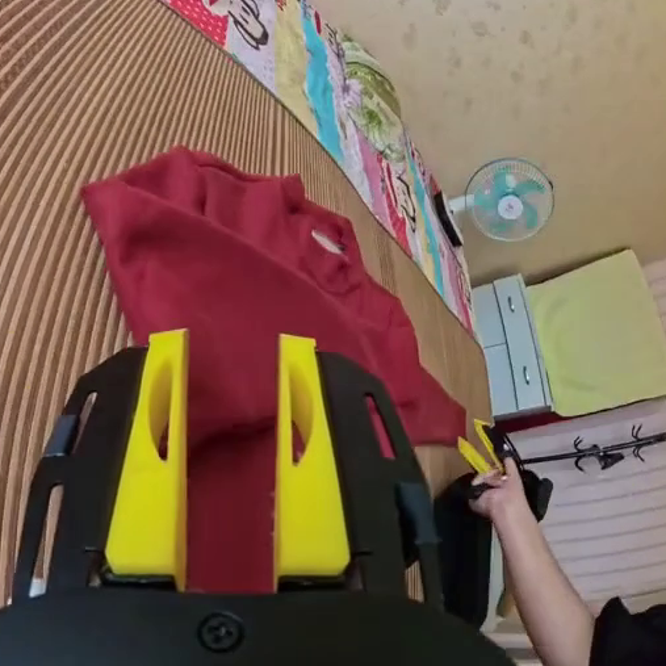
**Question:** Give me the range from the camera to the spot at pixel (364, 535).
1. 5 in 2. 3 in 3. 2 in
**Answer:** 2. 3 in

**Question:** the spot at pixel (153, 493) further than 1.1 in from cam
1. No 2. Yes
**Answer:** 2. Yes

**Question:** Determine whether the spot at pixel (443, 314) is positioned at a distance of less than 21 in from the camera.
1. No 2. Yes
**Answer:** 1. No

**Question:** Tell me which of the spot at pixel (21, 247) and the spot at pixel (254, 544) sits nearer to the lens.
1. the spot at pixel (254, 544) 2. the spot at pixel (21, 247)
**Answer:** 2. the spot at pixel (21, 247)

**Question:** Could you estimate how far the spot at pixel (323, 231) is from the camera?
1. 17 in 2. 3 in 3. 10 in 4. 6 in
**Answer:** 1. 17 in

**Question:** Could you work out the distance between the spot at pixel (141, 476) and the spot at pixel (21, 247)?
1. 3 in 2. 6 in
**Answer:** 2. 6 in

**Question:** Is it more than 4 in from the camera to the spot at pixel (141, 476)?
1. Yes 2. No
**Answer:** 2. No

